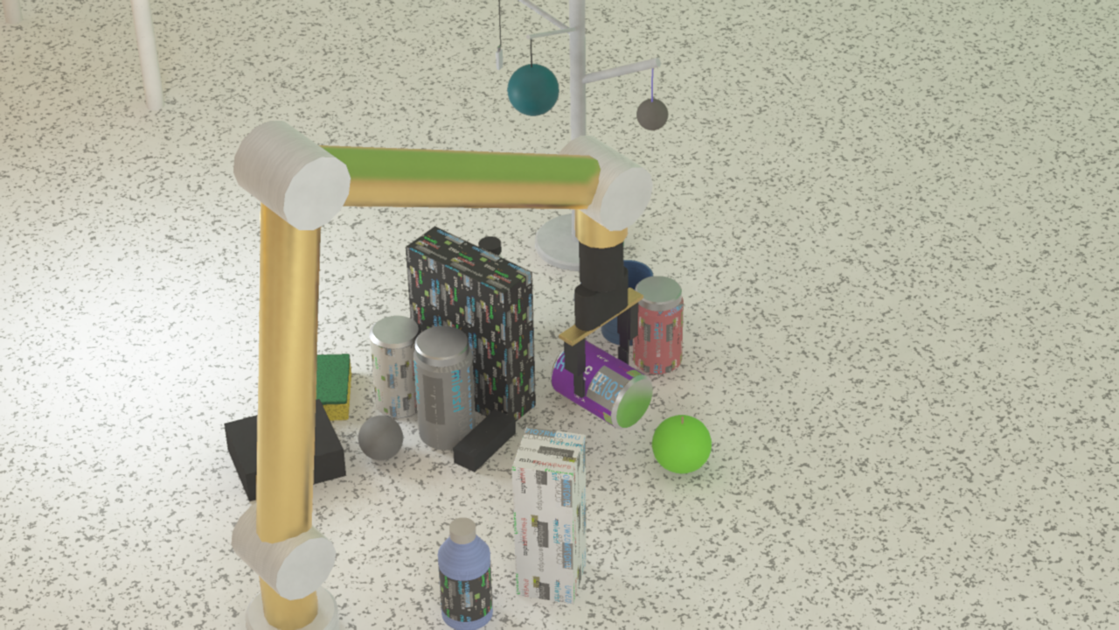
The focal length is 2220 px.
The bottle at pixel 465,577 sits 2.5 m from the camera.
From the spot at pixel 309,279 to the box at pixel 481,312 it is 0.5 m.
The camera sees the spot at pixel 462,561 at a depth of 2.5 m.
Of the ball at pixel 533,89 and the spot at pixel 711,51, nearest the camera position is the ball at pixel 533,89.
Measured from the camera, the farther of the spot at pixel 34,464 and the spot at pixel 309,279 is the spot at pixel 34,464.
